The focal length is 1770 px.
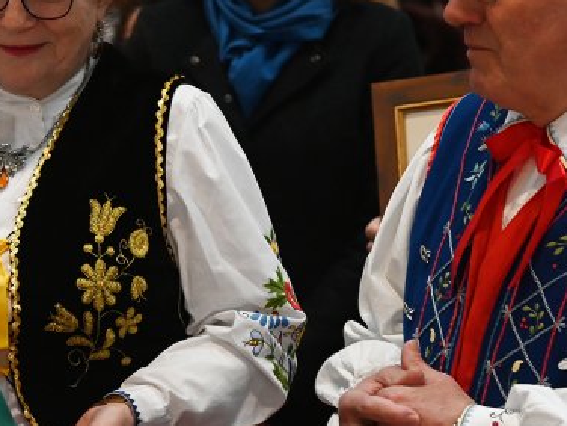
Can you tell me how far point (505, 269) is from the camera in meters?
2.60

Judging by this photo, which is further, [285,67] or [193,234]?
[285,67]

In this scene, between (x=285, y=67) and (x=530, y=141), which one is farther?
(x=285, y=67)

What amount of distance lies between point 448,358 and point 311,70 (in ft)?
4.11

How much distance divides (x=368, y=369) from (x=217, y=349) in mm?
241

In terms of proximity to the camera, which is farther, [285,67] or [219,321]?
[285,67]

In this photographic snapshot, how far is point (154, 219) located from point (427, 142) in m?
0.50

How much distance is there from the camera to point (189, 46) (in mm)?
3922

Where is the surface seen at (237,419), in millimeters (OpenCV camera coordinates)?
(-72, 322, 2784)

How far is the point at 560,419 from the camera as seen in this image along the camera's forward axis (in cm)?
241

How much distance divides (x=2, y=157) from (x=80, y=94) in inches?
6.4

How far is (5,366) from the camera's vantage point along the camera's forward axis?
273 centimetres

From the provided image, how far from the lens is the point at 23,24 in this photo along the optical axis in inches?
108

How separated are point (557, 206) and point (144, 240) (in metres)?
0.63

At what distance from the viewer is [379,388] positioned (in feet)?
8.61

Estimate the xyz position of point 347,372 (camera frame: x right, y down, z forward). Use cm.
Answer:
(10, 25, 280)

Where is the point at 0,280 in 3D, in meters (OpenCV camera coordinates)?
(-0.43, 0.10, 2.70)

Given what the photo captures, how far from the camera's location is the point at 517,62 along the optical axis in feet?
8.67

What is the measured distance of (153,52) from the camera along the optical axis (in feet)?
12.9

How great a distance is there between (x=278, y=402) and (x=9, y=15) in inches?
29.3

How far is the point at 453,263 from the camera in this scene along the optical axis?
8.89 ft
